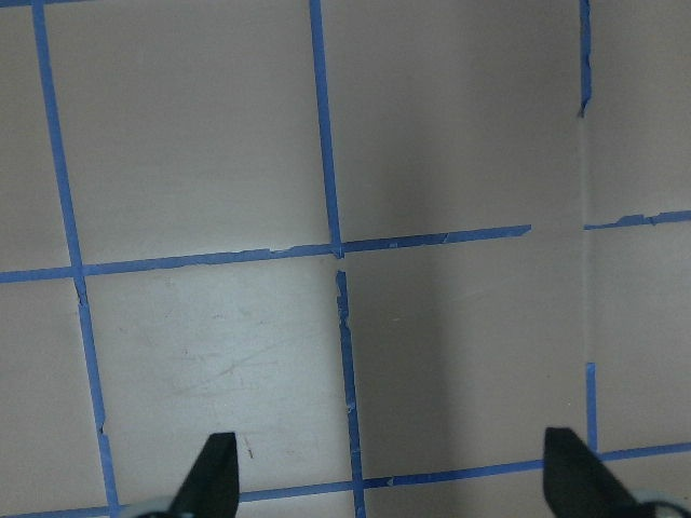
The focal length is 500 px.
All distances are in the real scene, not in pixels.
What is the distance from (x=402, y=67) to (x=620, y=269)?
0.285m

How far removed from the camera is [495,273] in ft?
1.578

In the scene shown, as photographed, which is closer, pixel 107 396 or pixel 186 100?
pixel 186 100

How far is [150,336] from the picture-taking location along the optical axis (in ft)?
1.550

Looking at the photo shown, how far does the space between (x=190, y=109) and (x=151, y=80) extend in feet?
0.136

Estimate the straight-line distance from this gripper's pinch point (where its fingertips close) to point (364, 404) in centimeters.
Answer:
34.1

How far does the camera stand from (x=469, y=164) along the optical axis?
0.467 meters

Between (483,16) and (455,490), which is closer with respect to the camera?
(483,16)

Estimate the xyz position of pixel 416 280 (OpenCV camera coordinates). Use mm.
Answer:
(65, 18, 478)

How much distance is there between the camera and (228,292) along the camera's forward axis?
0.471 m

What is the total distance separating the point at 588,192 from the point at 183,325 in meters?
0.405

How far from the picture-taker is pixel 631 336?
19.52 inches

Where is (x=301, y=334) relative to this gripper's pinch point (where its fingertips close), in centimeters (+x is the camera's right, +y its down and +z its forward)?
(-5.7, 1.3, 31.9)

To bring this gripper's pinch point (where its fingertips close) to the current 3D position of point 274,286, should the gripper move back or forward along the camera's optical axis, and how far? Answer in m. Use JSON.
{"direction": "forward", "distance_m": 0.312}

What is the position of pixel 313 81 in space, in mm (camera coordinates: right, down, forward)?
(-31, -162, 451)

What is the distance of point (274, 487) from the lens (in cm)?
49.7

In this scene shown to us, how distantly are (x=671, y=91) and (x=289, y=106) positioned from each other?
0.356m

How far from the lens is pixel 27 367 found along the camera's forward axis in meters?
0.470

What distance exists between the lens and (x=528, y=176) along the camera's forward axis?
0.471m

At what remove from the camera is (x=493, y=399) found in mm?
497

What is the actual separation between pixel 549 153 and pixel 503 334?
0.177 metres

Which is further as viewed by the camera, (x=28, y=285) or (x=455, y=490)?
(x=455, y=490)

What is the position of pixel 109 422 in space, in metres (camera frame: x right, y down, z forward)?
(-0.230, 0.155, 0.481)

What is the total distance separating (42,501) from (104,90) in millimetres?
398

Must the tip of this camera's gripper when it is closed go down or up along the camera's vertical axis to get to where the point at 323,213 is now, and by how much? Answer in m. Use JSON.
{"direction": "up", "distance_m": 0.102}
